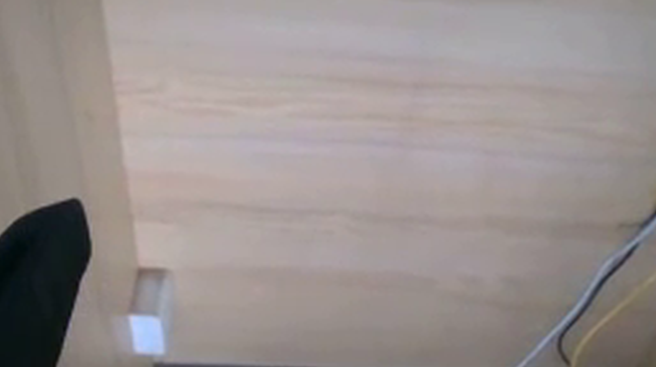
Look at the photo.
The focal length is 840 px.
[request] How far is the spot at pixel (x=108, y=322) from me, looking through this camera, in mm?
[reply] 930 millimetres
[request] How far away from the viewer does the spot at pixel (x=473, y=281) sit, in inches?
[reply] 44.3 inches
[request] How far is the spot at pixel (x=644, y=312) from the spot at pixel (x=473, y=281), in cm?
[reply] 25.1 centimetres
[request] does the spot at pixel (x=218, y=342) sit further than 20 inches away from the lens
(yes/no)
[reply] yes
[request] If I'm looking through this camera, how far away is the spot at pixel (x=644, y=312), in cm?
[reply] 115.6 centimetres
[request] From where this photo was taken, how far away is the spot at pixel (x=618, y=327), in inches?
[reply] 46.3 inches
